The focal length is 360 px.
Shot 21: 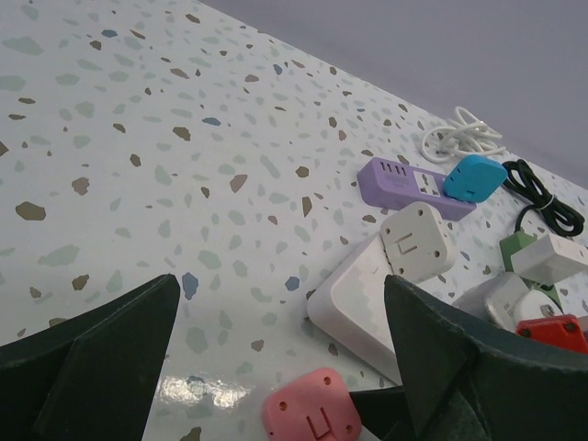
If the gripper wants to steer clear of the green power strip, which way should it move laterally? Left.
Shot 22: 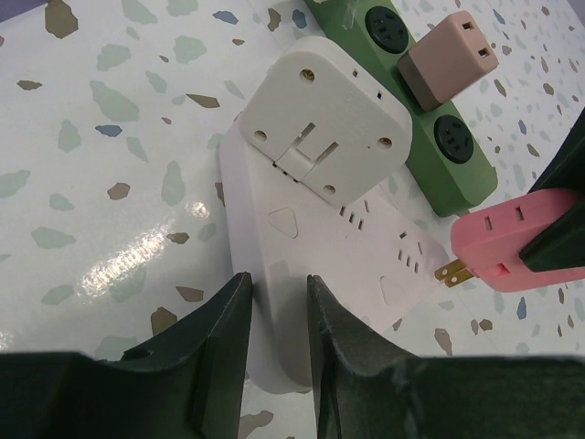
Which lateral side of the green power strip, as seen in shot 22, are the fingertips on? Left.
